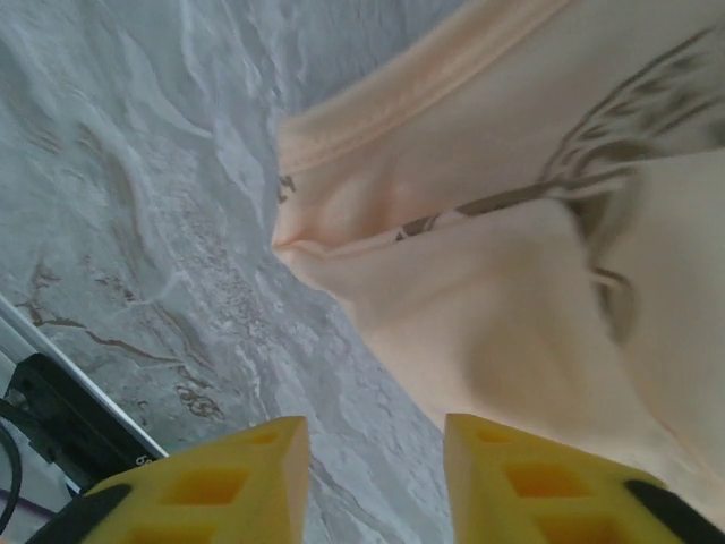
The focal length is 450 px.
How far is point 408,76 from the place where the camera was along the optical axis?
0.099 m

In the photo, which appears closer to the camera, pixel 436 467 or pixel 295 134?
pixel 295 134

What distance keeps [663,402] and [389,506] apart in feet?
0.359

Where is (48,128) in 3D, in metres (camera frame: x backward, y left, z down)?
(-0.152, 0.110, -0.050)

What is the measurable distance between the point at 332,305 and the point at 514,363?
56 mm

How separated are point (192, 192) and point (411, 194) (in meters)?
0.072

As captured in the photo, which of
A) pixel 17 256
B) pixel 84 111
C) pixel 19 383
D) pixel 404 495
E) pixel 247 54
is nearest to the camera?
pixel 247 54

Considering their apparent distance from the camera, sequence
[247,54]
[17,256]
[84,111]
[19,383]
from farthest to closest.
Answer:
[19,383] → [17,256] → [84,111] → [247,54]

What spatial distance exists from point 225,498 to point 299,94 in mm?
91

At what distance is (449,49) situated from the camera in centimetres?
9.5

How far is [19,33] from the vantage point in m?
0.138

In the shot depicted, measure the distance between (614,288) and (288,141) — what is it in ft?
0.274

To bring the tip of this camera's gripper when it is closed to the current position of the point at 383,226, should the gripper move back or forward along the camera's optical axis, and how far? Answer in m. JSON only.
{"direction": "forward", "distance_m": 0.024}

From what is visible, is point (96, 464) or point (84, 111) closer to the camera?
point (84, 111)

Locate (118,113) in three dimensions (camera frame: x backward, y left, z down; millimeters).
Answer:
(-137, 78, -49)

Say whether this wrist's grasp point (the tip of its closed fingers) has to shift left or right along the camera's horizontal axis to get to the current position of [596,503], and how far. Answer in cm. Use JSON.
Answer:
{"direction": "right", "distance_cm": 2.9}

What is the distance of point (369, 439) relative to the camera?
158 millimetres

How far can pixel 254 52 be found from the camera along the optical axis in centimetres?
11.2

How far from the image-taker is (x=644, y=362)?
10.1 centimetres

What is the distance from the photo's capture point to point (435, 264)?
107mm

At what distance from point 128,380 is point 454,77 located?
0.191 metres

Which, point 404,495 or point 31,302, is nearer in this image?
point 404,495

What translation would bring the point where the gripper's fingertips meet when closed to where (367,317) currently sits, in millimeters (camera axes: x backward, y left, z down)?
(-25, 1, -23)

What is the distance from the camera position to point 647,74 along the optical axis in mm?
84

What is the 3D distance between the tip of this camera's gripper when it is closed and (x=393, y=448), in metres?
0.069

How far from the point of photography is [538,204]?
9.7 centimetres

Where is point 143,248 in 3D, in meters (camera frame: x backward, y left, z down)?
(-0.160, 0.081, -0.009)
